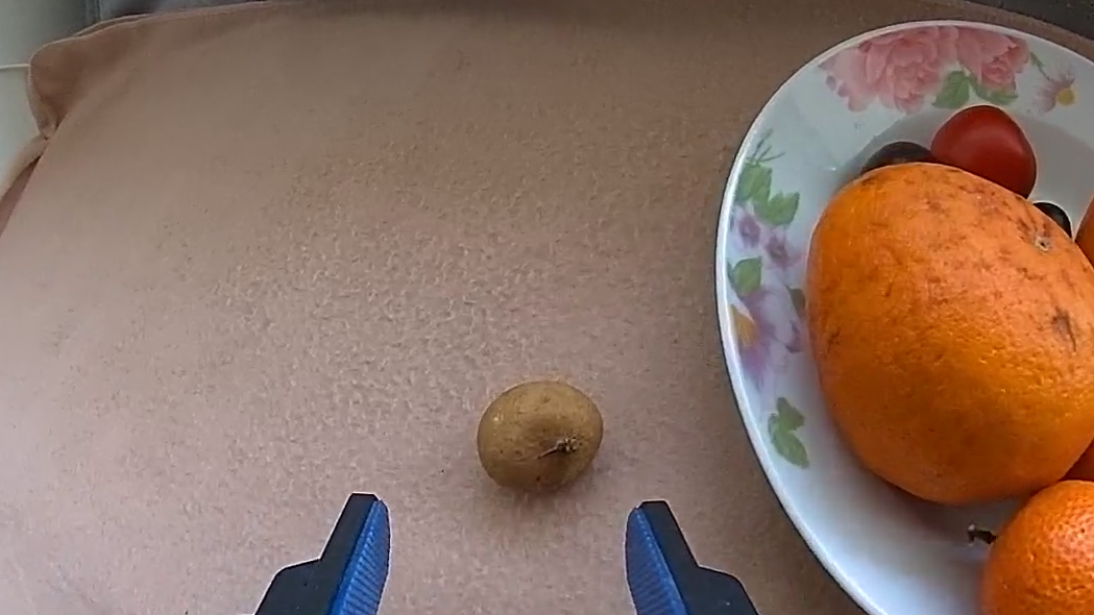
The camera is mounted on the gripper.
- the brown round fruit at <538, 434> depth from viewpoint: 0.132 meters.
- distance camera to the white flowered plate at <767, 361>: 0.119 meters.
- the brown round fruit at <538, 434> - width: 0.027 meters.
